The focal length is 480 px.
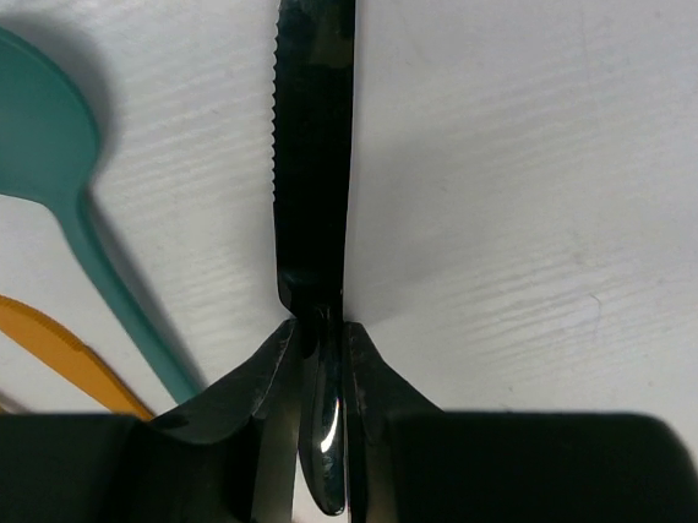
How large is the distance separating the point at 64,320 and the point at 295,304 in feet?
0.23

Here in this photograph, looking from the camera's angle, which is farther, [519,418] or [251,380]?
[251,380]

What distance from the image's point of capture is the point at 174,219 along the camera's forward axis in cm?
12.7

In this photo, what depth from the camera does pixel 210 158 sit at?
0.393ft

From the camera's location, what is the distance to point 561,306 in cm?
15.0

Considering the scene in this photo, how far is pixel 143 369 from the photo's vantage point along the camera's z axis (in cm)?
15.2

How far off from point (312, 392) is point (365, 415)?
0.255ft

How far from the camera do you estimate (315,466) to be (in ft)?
0.56

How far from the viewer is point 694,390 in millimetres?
173

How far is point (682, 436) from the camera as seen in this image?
0.19m

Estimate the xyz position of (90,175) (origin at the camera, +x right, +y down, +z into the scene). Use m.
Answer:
(-0.062, -0.021, 0.114)

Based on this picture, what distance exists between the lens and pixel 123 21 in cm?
10.4

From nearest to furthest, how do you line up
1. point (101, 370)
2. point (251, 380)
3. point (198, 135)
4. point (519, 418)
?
point (519, 418)
point (251, 380)
point (198, 135)
point (101, 370)

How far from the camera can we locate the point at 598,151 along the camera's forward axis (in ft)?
0.41

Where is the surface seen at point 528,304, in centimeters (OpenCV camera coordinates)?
(5.6, 1.3, 14.9)

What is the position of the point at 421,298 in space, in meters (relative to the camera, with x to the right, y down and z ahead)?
(0.022, 0.011, 0.145)

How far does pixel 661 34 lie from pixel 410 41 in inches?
2.32

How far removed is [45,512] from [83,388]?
0.471ft

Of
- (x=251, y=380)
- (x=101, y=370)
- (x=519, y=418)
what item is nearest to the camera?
(x=519, y=418)

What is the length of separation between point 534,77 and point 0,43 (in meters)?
0.11

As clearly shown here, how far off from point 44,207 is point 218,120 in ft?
0.17

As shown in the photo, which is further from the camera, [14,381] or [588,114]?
[14,381]

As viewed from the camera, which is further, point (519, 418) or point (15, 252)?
point (15, 252)
